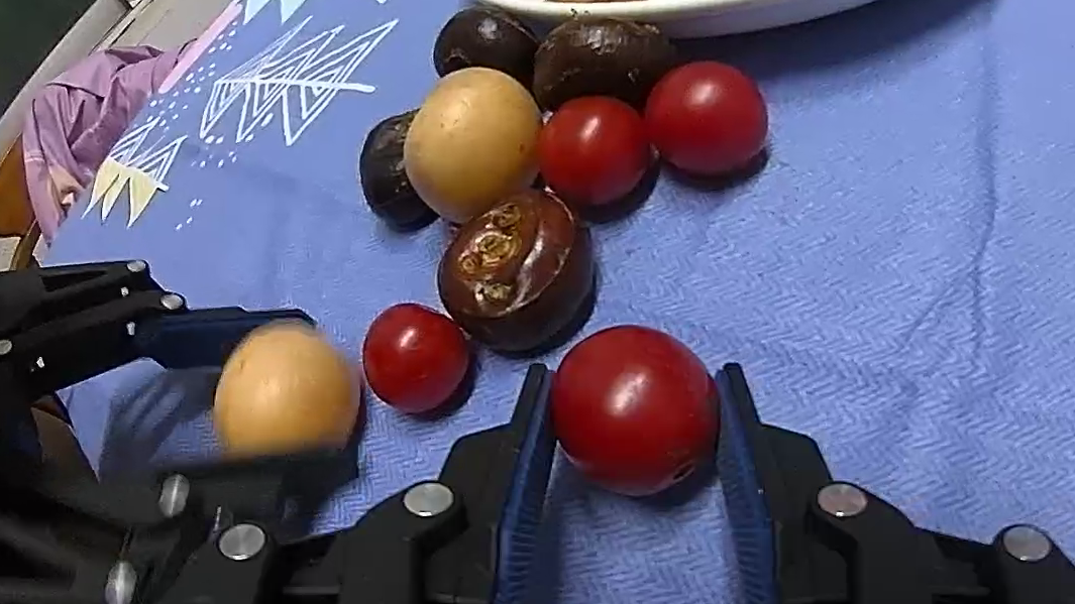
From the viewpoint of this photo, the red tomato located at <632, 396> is 10.4 centimeters away.
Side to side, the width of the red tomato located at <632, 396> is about 3.0 centimeters.
